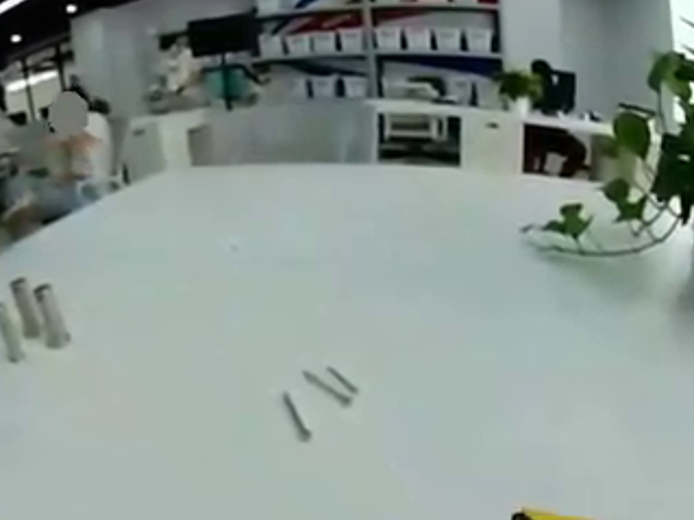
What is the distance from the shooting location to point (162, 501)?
232mm

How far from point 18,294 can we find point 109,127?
232.7 cm

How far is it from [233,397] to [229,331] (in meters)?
0.100

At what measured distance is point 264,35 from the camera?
5149mm

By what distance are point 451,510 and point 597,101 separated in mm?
5578

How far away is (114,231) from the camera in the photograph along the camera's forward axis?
2.374 ft

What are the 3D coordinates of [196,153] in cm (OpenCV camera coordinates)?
(-128.5, -96.9, 384.7)

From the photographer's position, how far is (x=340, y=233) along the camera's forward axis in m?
0.667

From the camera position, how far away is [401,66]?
196.78 inches

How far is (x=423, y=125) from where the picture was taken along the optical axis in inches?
174.73

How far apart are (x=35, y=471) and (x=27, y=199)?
94.69 inches

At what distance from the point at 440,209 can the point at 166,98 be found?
4656 millimetres

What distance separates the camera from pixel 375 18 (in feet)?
15.856

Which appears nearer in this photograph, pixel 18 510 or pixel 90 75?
pixel 18 510

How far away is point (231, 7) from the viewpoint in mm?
4988

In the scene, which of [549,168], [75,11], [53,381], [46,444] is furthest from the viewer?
[75,11]

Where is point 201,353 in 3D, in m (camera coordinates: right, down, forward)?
(-0.127, 0.082, 0.383)

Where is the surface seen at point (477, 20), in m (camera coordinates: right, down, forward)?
(1.617, -2.703, 4.608)

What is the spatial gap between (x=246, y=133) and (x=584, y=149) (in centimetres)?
362.7

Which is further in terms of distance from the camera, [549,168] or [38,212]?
[549,168]

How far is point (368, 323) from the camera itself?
1.423 feet

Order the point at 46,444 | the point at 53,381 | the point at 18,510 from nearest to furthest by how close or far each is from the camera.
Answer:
the point at 18,510, the point at 46,444, the point at 53,381

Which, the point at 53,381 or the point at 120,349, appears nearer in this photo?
the point at 53,381
